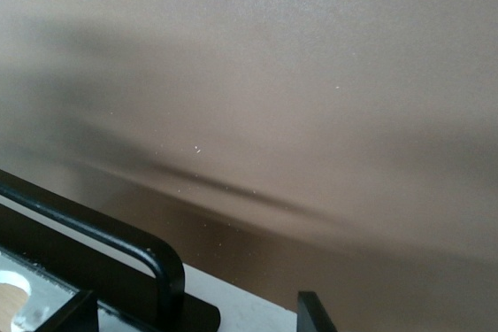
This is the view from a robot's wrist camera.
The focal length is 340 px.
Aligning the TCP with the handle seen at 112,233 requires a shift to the left.
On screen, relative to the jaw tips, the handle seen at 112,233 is higher.
